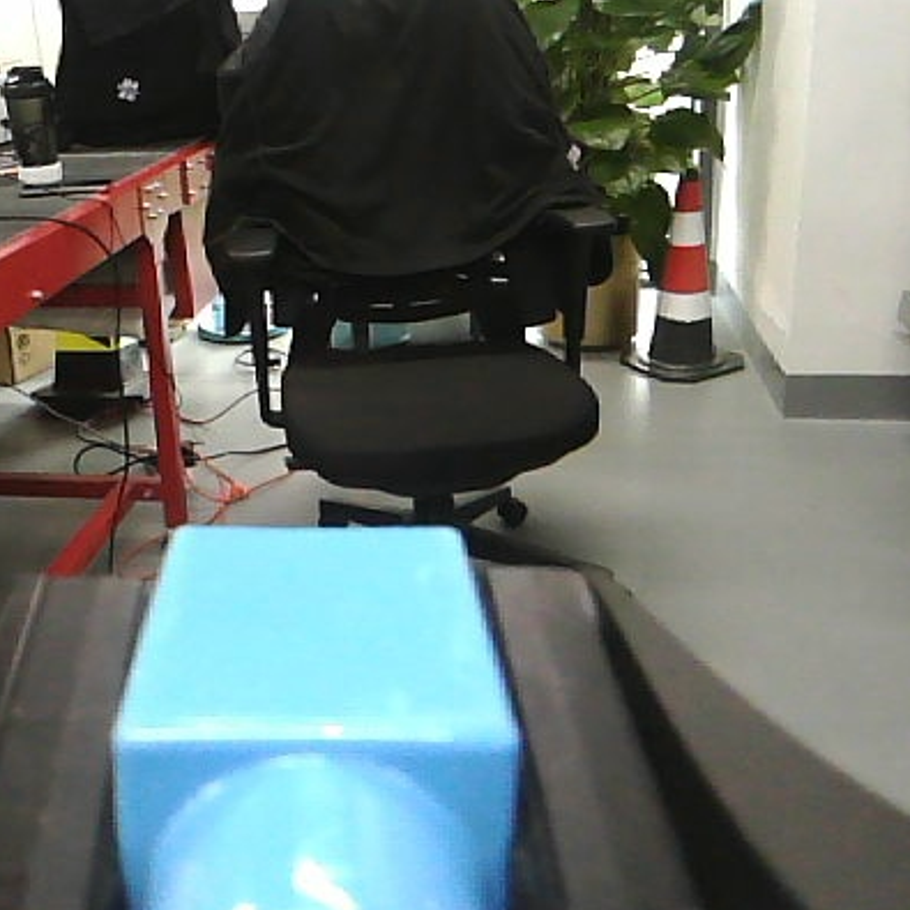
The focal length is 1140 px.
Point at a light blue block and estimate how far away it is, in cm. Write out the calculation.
Location: (319, 745)
Edges: (116, 731), (517, 731)
Size in pixels = 517 - 116 = 401 px
Actual size ≈ 2.8 cm
Depth = focal length × actual size / size in pixels = 1140 × 2.8 / 401 = 8.0 cm
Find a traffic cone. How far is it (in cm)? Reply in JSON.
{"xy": [683, 349], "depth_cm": 296.9}
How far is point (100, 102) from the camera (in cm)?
245.1
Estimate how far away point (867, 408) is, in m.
2.603
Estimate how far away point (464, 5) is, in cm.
201.6
